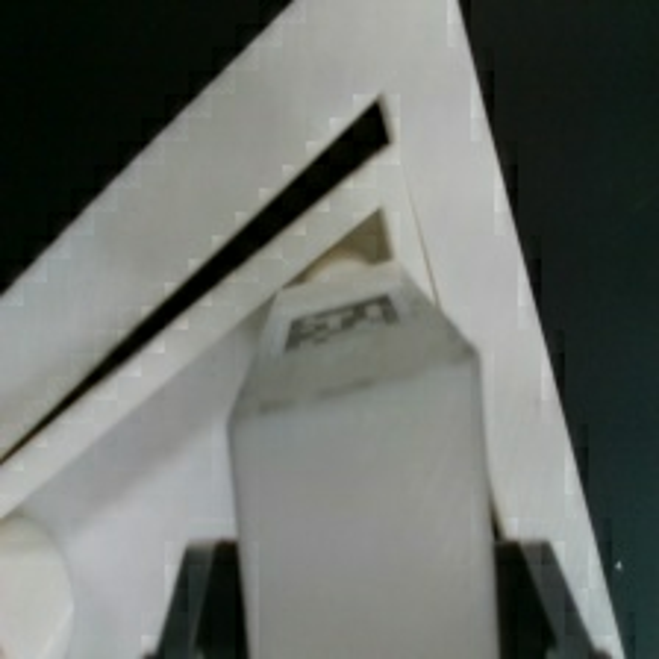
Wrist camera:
Question: What is the distance between the camera and the surface at column 325, row 225?
Answer: Depth: 0.116 m.

Question: Does the surface at column 572, row 136 fall at a range of less than 0.3 m from the camera?
Answer: Yes.

Question: Give me the range from the camera to the surface at column 533, row 398.
Answer: Maybe 0.119 m.

Question: the surface at column 539, row 386 vs the surface at column 592, row 492, which is further away
Answer: The surface at column 592, row 492 is further away.

Question: I need the actual distance from the surface at column 533, row 398 to the surface at column 572, row 136, not the on-screen one.
Answer: Somewhere around 0.049 m.

Question: How far is the surface at column 95, row 139 from me, looking through this camera?
Answer: Approximately 0.142 m.

Question: From this vantage point, how far off is the surface at column 604, row 498?
Answer: Roughly 0.149 m.

